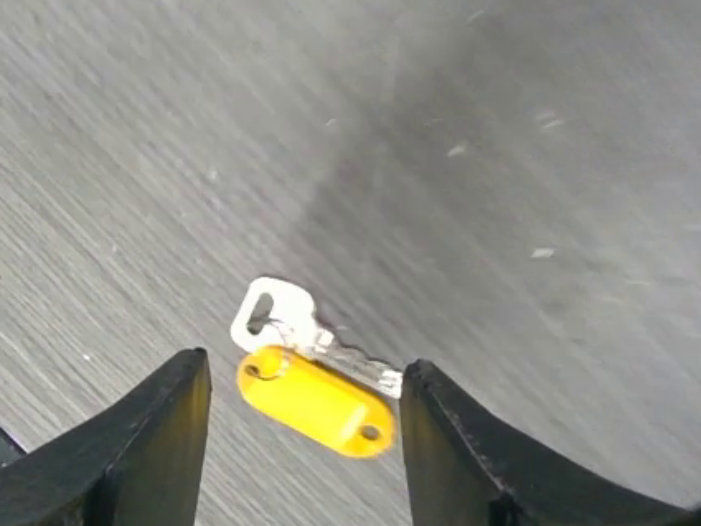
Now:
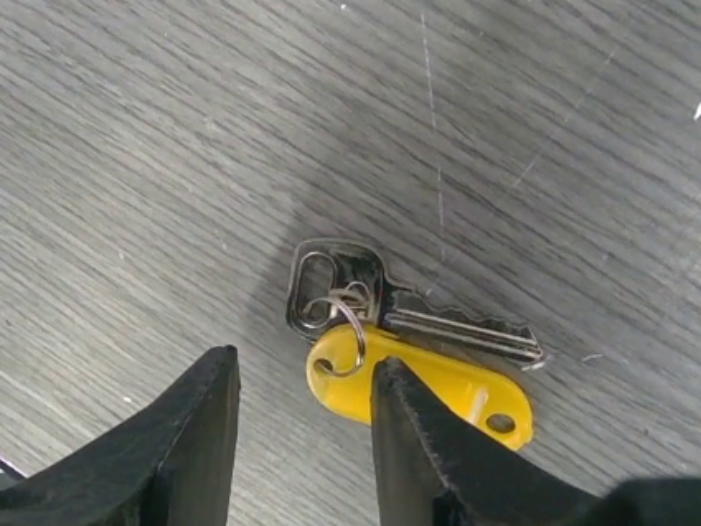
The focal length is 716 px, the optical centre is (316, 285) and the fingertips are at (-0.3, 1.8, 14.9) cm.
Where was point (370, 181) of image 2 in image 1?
[320, 243]
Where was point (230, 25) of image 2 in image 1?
[247, 109]
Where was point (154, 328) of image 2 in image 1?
[125, 308]
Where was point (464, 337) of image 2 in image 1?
[359, 366]
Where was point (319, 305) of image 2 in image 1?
[260, 323]
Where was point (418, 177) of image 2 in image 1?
[354, 248]
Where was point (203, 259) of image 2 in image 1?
[180, 267]
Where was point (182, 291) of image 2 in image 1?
[156, 285]
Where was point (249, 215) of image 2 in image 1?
[225, 244]
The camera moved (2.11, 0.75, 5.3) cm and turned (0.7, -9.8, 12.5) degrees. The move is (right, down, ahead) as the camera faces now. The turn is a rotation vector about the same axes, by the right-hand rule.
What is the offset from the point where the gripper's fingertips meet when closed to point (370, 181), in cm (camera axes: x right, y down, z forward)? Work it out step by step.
In image 1: (320, 243)
Lens distortion: small
Corrected for the turn = (320, 243) rotated by (-0.7, 9.8, -12.5) degrees = (434, 238)
Disparity in x = 434 − 370 = 64 px
Pixels from centre = 434 − 316 = 118 px
Depth = (focal length × move right − pixels from centre × move ahead) ÷ disparity = (716 × 2.11 − 118 × 5.3) ÷ 64 = (1510.76 − 625.4) ÷ 64 = 885.36 ÷ 64 = 13.8 cm
Right of the camera = (x − centre x) × depth ÷ focal length = (370 − 316) × 13.8 ÷ 716 = 1.0 cm
Down from the camera = (y − centre y) × depth ÷ focal length = (181 − 285) × 13.8 ÷ 716 = -2.0 cm
From the fingertips = (right, down, depth) − fingertips = (1.0, -2.0, 13.8) − (-0.3, 1.8, 14.9) = (1.3, -3.8, -1.1) cm
Would the fingertips close on that exact spot? no
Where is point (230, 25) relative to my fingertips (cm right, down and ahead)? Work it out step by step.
In image 1: (247, 109)
Lens distortion: small
Corrected for the turn = (247, 109) rotated by (-0.7, 9.8, -12.5) degrees = (334, 125)
Disparity in x = 334 − 230 = 104 px
Pixels from centre = 334 − 316 = 18 px
Depth = (focal length × move right − pixels from centre × move ahead) ÷ disparity = (716 × 2.11 − 18 × 5.3) ÷ 104 = (1510.76 − 95.4) ÷ 104 = 1415.36 ÷ 104 = 13.6 cm
Right of the camera = (x − centre x) × depth ÷ focal length = (230 − 316) × 13.6 ÷ 716 = -1.6 cm
Down from the camera = (y − centre y) × depth ÷ focal length = (25 − 285) × 13.6 ÷ 716 = -4.9 cm
From the fingertips = (right, down, depth) − fingertips = (-1.6, -4.9, 13.6) − (-0.3, 1.8, 14.9) = (-1.3, -6.7, -1.3) cm
Would the fingertips close on that exact spot? no
